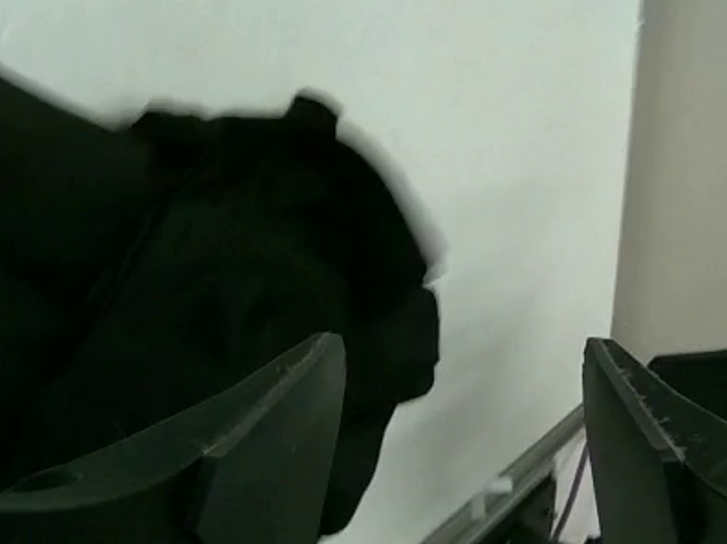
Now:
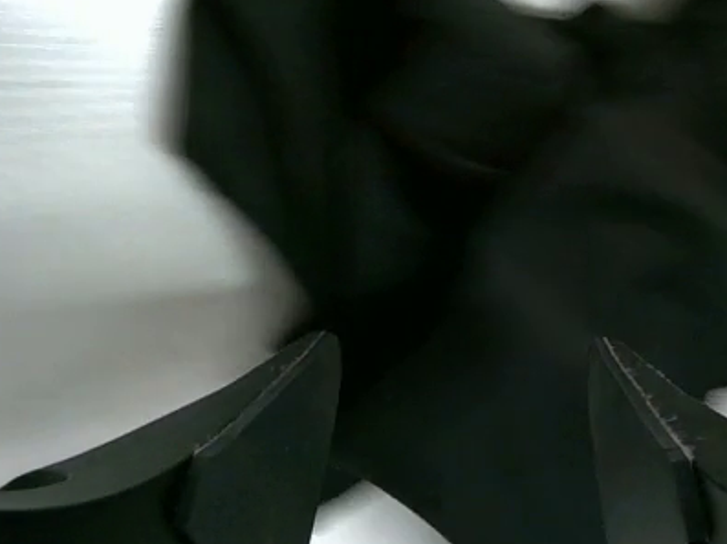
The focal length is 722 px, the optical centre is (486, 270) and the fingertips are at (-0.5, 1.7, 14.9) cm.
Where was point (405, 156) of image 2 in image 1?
[8, 254]
